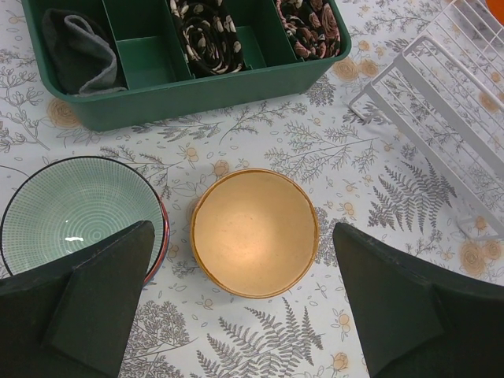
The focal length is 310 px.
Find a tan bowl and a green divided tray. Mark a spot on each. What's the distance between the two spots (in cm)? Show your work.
Tan bowl: pixel (254, 232), depth ≈ 31.9 cm
Green divided tray: pixel (181, 55), depth ≈ 30.7 cm
Gap in the image plane ≈ 19.3 cm
Depth gap = 31.9 - 30.7 = 1.2 cm
Distance = √(gap in the image plane² + depth gap²) = √(19.3² + 1.2²) = 19.3 cm
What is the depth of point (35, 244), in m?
0.231
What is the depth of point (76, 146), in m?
0.320
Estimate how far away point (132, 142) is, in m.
0.336
